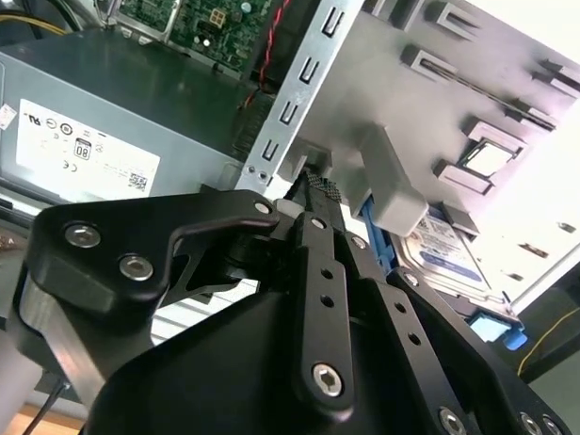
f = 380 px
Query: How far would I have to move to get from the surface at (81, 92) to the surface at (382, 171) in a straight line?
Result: 20.1 centimeters
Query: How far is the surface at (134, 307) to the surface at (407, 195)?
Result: 20.1 centimeters
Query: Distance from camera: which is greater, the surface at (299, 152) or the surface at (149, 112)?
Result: The surface at (299, 152)
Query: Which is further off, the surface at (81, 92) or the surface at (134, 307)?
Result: The surface at (81, 92)
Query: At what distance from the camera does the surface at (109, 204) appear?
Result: 8.1 centimeters
